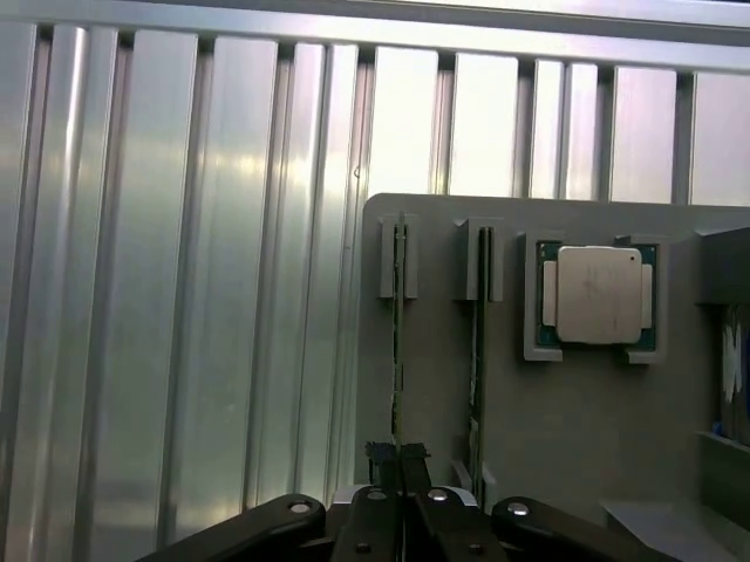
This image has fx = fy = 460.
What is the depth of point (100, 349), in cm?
22.0
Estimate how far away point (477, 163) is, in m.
0.225
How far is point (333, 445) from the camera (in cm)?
22.1
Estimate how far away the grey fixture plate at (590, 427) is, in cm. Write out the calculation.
Actual size: about 17.0 cm
Edges: (358, 351), (718, 366)
Size in the image = sqrt((718 - 358)^2 + (366 - 351)^2) = 360 px
Depth = focal length * actual size / size in the image = 460 * 17.0 / 360 = 21.7 cm
